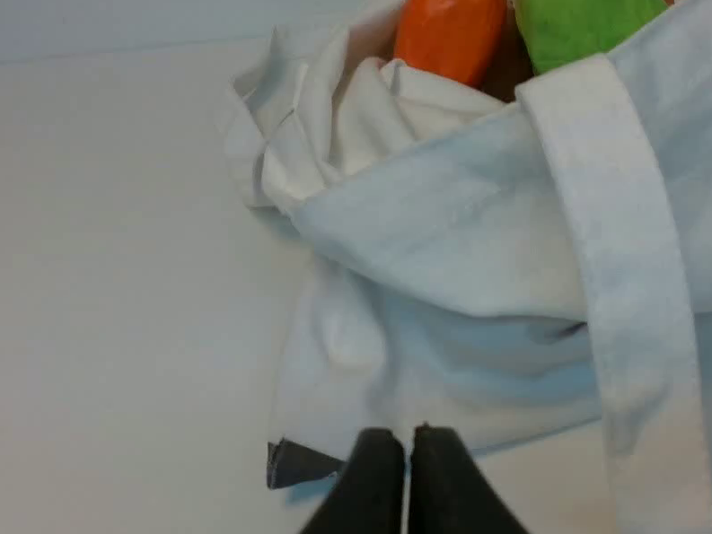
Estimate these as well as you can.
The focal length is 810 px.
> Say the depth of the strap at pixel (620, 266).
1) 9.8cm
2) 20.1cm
2) 20.1cm
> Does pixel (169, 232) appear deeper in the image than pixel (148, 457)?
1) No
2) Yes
2) Yes
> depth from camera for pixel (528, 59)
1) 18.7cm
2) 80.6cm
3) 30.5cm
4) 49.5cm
3) 30.5cm
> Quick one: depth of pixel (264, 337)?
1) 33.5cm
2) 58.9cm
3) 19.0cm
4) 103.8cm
1) 33.5cm
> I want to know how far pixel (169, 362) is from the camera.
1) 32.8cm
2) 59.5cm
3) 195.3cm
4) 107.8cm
1) 32.8cm
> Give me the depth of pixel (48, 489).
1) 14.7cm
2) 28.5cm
2) 28.5cm
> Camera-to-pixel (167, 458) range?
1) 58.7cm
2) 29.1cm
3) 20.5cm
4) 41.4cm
2) 29.1cm
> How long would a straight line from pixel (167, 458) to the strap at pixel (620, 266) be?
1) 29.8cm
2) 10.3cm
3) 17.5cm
3) 17.5cm
